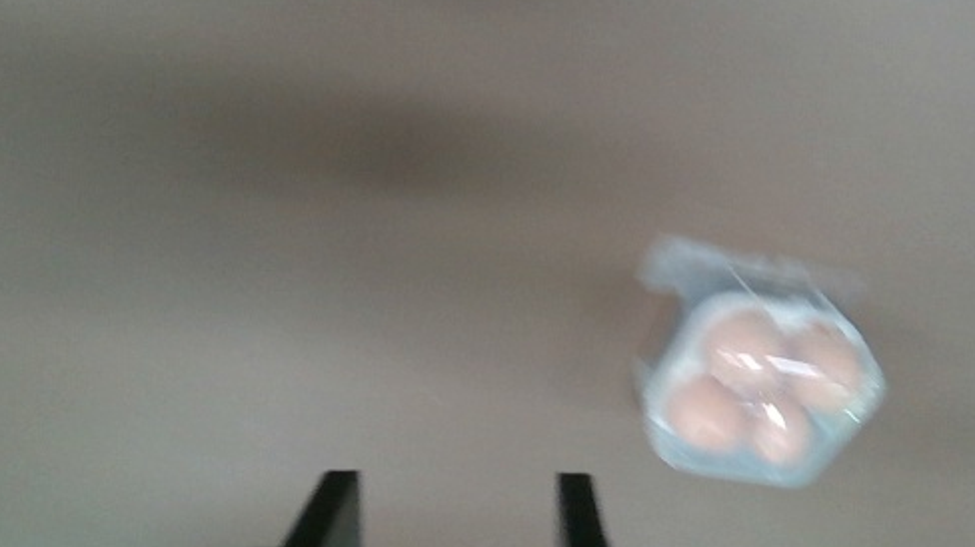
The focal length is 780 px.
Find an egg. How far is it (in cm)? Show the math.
Position in the image: (706, 414)
Opposite edges: (677, 387), (736, 446)
Apparent size = √((736 − 677)² + (446 − 387)²) = 83 px
True size ≈ 4.4 cm
Distance from the camera = focal length × true size / apparent size = 780 × 4.4 / 83 = 41.3 cm
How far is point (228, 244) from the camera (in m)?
0.373
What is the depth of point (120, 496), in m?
0.447
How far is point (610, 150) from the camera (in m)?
0.375
